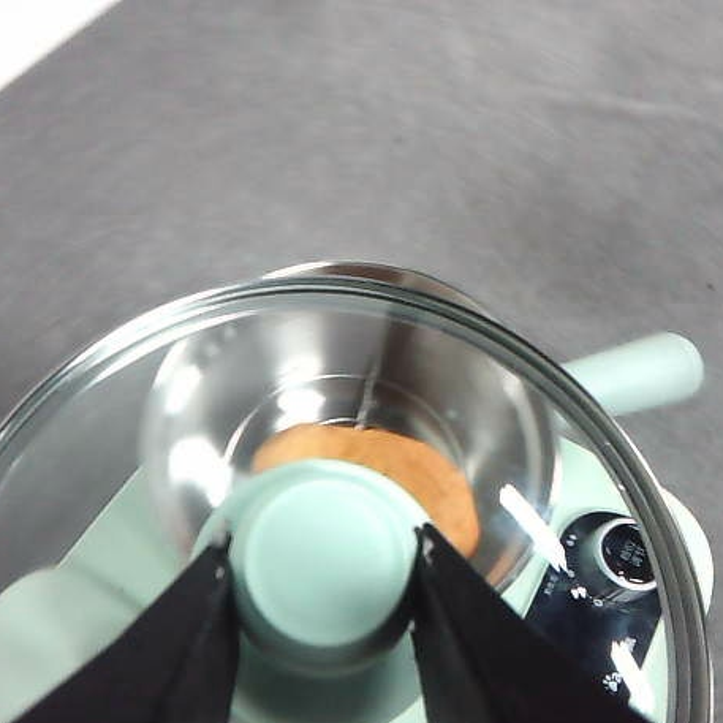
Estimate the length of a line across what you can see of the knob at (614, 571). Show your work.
Physical span: about 3.3 cm
Edges: (599, 527), (625, 601)
Apparent span = sqrt((625 - 599)^2 + (601 - 527)^2) = 78 px
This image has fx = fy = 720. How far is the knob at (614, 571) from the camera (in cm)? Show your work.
Depth = focal length * physical span / apparent span = 720 * 3.3 / 78 = 30.5 cm
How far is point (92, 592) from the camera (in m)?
0.296
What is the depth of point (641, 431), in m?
0.431
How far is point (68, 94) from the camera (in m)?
0.554
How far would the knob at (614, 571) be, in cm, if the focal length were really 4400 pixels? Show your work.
Depth = focal length * physical span / apparent span = 4400 * 3.3 / 78 = 186.2 cm
